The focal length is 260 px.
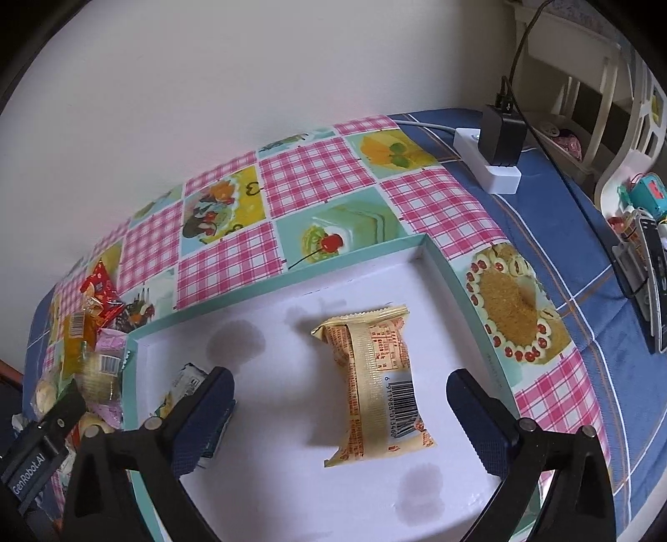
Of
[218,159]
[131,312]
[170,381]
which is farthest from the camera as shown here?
[218,159]

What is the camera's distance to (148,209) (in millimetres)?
322

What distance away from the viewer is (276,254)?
24.0cm

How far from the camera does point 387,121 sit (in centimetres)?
33.5

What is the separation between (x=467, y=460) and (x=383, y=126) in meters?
0.42

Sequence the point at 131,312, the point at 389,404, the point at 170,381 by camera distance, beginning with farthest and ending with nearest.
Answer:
1. the point at 131,312
2. the point at 170,381
3. the point at 389,404

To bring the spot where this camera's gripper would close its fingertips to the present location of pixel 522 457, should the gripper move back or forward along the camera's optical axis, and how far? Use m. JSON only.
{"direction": "back", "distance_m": 0.083}

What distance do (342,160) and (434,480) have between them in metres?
0.34

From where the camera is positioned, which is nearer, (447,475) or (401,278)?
(447,475)

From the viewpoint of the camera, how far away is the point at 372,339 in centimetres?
14.1

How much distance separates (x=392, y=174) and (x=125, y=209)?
1.449 ft

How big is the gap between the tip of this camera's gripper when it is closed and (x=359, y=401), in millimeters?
23

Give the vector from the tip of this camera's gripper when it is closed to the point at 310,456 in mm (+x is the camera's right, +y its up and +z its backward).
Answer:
(-20, -74, -19)

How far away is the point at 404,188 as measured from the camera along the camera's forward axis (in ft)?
0.84

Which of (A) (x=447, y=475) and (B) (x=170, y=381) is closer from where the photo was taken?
(A) (x=447, y=475)

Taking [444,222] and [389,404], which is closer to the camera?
[389,404]

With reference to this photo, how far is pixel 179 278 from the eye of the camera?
248 millimetres

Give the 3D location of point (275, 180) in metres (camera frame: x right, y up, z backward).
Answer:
(-0.079, 0.142, -0.295)

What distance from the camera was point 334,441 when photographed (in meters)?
0.15

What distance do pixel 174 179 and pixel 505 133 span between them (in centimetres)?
46.2

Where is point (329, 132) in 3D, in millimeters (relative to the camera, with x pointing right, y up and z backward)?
(-12, 241, -330)

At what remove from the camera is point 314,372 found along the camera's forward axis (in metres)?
0.18

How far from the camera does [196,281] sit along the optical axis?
0.791 feet

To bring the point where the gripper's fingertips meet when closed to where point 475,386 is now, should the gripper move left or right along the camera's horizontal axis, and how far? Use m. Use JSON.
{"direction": "right", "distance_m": 0.050}

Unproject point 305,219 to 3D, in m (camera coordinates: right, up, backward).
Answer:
(-0.033, 0.076, -0.256)

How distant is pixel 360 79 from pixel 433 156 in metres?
0.18

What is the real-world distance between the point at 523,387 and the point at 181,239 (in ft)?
1.26
